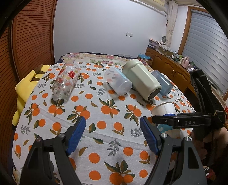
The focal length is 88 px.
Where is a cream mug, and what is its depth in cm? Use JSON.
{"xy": [141, 80], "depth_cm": 25.1}
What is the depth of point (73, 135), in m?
0.076
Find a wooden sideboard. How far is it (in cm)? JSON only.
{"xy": [171, 66], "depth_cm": 135.3}
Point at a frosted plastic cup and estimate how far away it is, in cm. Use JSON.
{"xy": [118, 81], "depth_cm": 24.2}
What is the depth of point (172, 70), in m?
1.340
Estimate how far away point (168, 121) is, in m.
0.141
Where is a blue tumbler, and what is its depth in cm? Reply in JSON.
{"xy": [164, 84], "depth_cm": 29.0}
